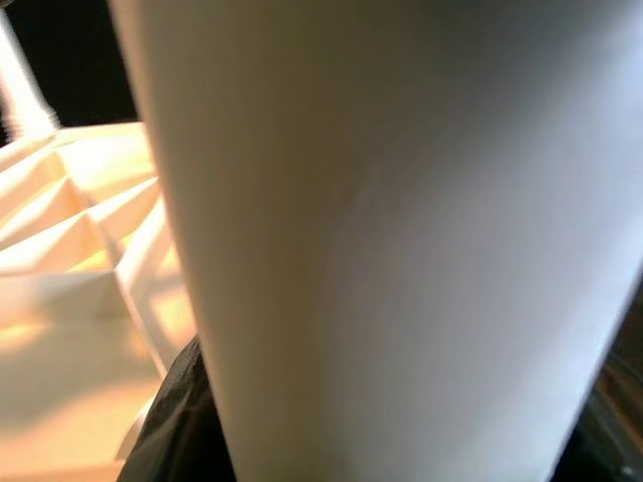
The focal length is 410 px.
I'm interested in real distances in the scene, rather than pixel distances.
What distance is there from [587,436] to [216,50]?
73 mm

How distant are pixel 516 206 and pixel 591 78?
0.016 metres

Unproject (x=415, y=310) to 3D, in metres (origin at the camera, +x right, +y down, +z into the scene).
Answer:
(0.012, 0.010, 0.054)

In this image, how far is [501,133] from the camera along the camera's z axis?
0.047 m

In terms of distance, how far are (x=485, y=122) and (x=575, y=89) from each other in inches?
0.43

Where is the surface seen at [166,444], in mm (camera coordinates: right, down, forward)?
(-22, 30, 57)

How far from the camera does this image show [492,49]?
0.044 m

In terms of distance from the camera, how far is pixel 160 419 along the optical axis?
2.43 inches

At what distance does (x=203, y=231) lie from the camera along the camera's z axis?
0.058m

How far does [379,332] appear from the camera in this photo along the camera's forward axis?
0.055m

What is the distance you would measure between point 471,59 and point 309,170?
2.2 cm

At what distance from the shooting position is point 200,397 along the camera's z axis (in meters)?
0.063

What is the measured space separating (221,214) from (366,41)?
1.11 inches

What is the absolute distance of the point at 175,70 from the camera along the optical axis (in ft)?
0.186

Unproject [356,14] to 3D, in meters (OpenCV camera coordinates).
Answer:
(0.004, -0.024, 0.044)

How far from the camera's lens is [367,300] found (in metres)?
0.054

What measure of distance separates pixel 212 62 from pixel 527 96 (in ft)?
0.122

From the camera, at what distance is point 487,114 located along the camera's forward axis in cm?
4.6
